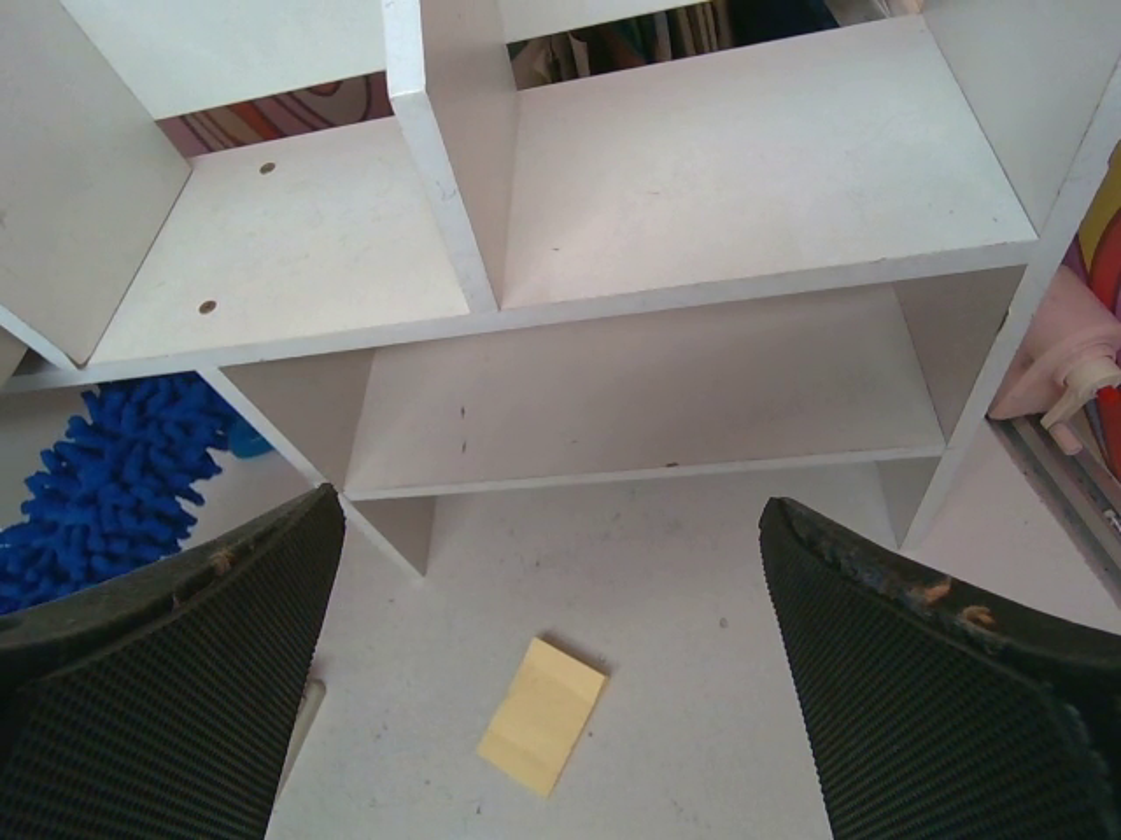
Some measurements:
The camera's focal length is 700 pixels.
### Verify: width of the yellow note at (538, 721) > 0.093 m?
No.

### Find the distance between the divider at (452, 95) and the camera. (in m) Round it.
0.22 m.

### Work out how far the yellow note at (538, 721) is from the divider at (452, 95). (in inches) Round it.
13 in.

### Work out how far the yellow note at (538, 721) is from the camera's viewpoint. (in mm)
411 mm.

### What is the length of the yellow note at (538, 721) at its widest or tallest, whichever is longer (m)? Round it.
0.07 m.

